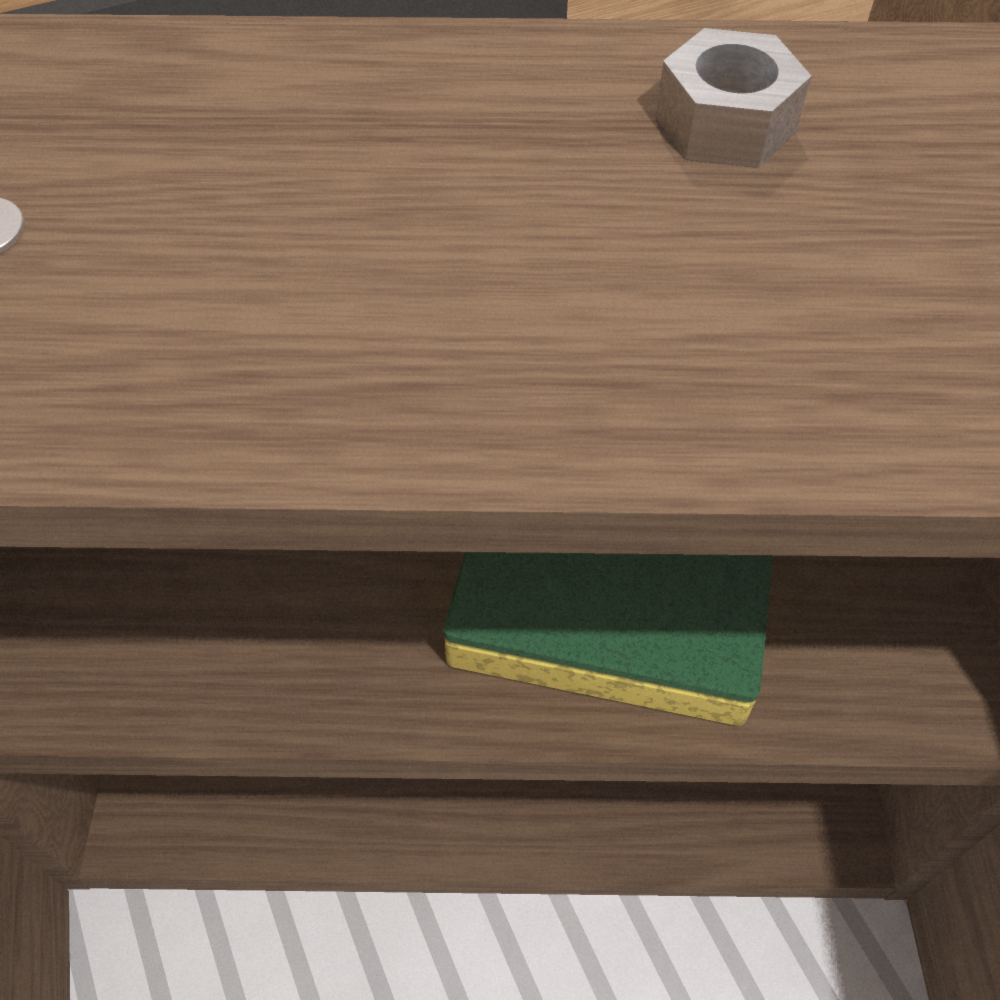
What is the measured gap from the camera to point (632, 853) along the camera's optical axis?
1.483 feet

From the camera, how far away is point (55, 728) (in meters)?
0.337

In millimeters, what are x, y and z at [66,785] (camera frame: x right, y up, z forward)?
(-173, -114, 432)

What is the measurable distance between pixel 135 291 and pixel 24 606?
0.156 metres

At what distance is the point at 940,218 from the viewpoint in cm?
26.6

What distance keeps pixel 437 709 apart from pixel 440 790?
0.140 metres

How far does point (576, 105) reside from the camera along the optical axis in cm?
29.1

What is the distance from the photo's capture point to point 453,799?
0.465m

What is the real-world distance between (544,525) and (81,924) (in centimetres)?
34.0

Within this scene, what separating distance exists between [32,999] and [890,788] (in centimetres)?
34.3

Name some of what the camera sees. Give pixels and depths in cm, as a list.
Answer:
- sponge (618, 626): 33.0 cm

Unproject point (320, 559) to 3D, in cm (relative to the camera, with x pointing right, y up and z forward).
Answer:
(-6.2, -2.0, 37.2)

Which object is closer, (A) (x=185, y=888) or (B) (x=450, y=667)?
(B) (x=450, y=667)

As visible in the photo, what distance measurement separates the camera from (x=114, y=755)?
0.332 meters

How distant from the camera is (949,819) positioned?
391 mm

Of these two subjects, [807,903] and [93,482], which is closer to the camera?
[93,482]

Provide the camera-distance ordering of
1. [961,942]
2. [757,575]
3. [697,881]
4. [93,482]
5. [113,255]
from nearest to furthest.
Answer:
[93,482] → [113,255] → [757,575] → [961,942] → [697,881]

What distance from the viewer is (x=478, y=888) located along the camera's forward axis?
45.1 centimetres
